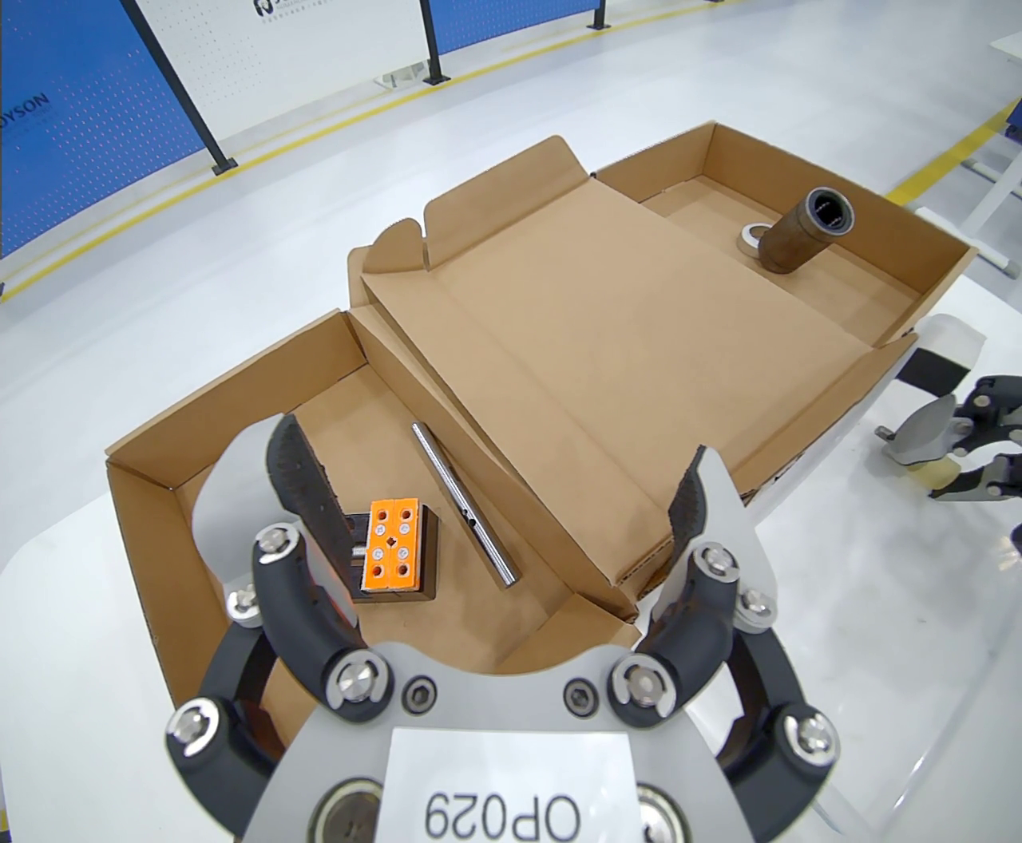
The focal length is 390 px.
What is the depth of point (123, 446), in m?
0.269
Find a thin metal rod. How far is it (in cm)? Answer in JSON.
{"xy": [463, 504], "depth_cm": 28.7}
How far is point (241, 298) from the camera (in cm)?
153.1
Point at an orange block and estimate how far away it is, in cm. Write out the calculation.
Pixel: (394, 546)
Endpoints: (391, 592), (393, 499)
Size in pixels = sqrt((393 - 391)**2 + (592 - 499)**2) = 93 px
True size ~ 5.6 cm
Distance from the camera = focal length * true size / size in pixels = 390 * 5.6 / 93 = 23.5 cm
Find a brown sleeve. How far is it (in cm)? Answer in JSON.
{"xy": [807, 230], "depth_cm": 34.0}
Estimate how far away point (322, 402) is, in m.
0.356
